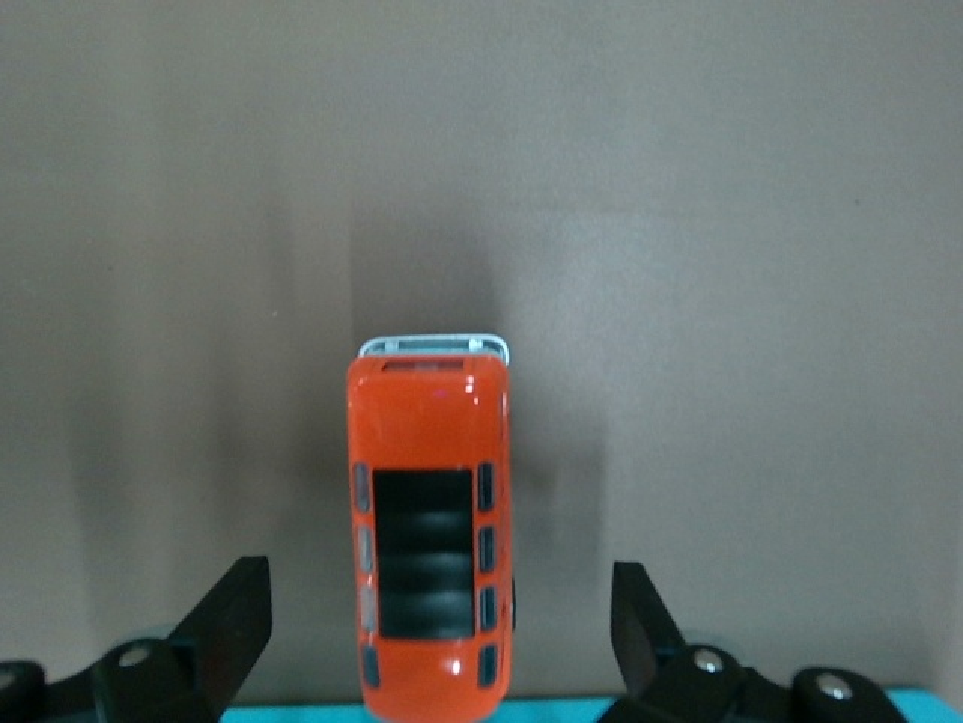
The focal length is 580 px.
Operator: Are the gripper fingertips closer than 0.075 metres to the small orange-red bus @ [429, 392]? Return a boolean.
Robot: True
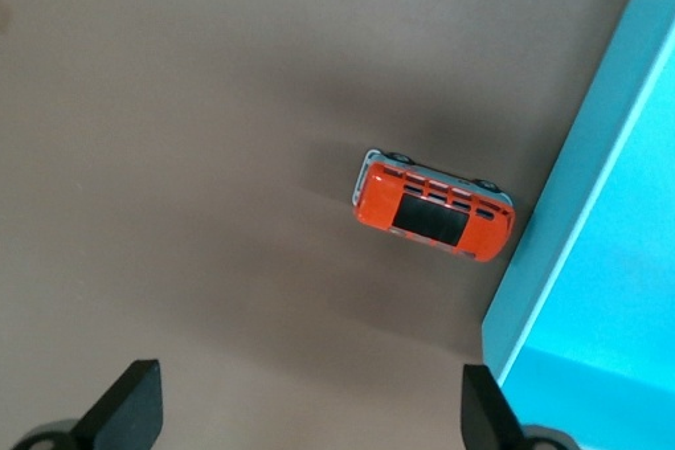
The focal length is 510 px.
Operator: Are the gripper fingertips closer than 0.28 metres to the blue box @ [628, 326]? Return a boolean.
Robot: False
